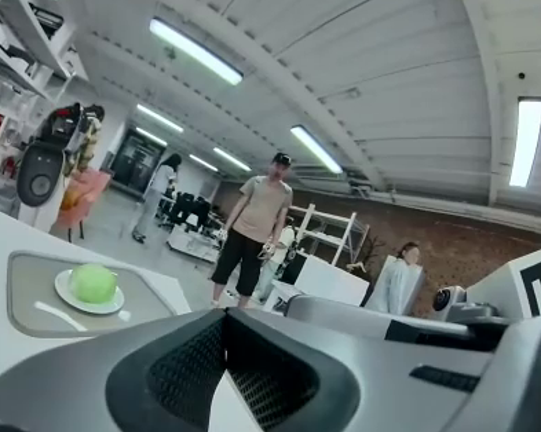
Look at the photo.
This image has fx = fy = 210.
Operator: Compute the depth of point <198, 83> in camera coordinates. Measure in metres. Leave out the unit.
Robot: 2.993
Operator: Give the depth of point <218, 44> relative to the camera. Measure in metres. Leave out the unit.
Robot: 2.018
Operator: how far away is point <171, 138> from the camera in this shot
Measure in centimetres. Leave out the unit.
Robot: 468.0
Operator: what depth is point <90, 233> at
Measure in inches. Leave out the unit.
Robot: 82.0
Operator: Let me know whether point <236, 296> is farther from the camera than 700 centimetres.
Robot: Nope.
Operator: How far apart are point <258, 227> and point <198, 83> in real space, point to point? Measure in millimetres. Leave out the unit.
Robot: 2776
